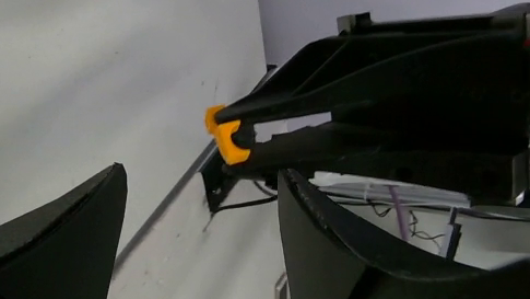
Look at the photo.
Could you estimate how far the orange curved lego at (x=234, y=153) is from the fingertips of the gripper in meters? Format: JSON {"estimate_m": 0.048}
